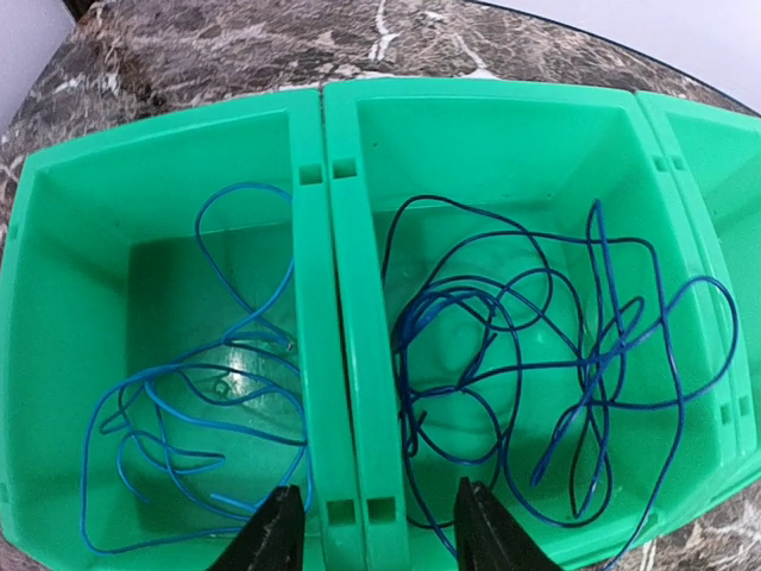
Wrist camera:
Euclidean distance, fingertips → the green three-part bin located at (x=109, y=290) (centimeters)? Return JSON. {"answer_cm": 15}
